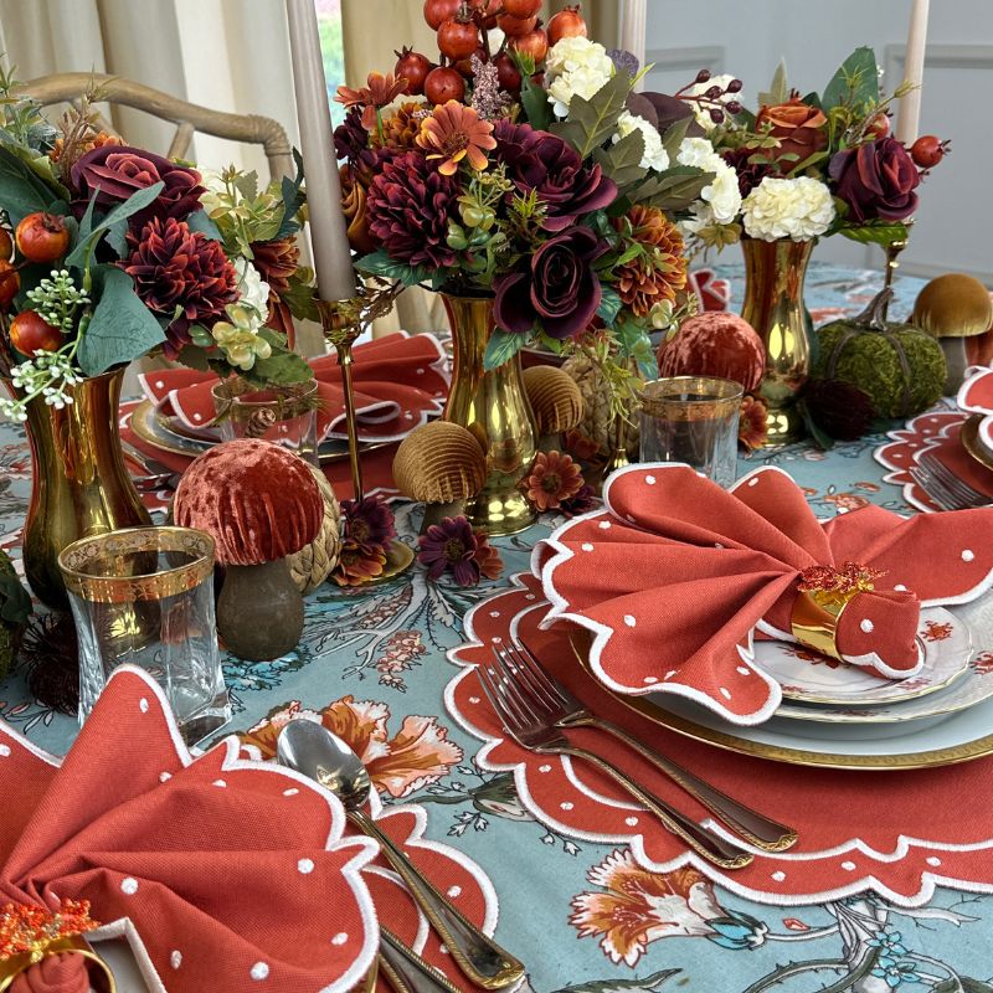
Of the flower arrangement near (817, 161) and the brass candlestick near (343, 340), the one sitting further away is the flower arrangement.
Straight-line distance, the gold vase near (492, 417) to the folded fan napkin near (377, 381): 34 centimetres.
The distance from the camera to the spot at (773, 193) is 154 centimetres.
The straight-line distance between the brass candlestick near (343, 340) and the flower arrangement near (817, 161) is 52 centimetres.
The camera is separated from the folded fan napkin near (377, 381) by 171 centimetres.
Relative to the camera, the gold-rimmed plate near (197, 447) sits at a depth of 155 centimetres.
